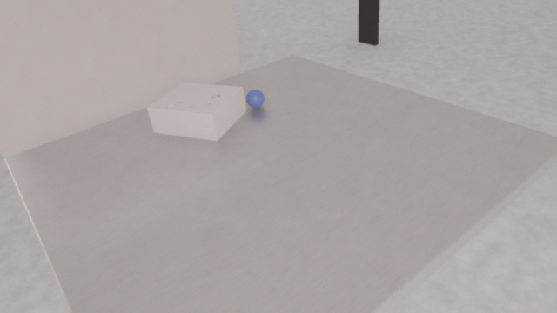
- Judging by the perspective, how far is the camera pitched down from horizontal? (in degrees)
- 32°
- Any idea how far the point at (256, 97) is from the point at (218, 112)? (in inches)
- 5.2 in
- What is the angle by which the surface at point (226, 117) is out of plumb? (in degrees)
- 0°
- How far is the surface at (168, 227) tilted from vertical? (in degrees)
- 90°
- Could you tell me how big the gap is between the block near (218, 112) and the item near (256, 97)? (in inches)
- 0.3 in
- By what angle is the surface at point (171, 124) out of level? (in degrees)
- 90°
